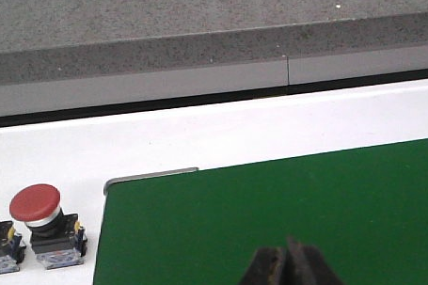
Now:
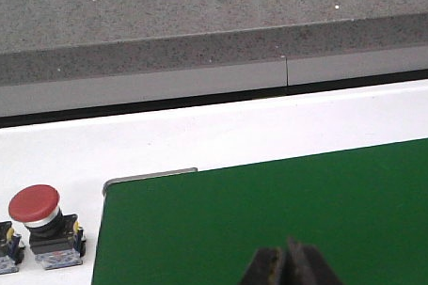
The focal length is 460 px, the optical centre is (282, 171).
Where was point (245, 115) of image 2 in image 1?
[246, 114]
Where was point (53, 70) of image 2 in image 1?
[53, 69]
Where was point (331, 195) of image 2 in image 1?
[332, 194]
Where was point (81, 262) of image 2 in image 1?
[82, 262]
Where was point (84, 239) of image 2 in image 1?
[85, 238]
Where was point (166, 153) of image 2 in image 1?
[167, 153]
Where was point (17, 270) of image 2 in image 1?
[18, 269]
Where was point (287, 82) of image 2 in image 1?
[288, 81]
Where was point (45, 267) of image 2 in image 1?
[46, 267]
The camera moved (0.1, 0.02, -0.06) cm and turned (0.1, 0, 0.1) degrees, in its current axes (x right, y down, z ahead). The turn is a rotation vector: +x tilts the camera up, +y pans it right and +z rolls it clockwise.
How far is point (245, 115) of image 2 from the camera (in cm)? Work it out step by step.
Match in image 1: (246, 114)
Lens distortion: small
Without the rotation = (246, 114) rotated by (-0.1, 0, -0.1) degrees = (246, 115)
Disparity in x = 246 - 245 = 1 px, too small to triangulate
Depth ~ 55.8 cm
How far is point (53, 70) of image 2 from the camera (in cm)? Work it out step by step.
Match in image 1: (53, 69)
Lens distortion: small
Without the rotation = (53, 69) rotated by (-0.1, 0, -0.1) degrees = (53, 70)
Disparity in x = 53 - 53 = 0 px, too small to triangulate
Depth ~ 51.7 cm
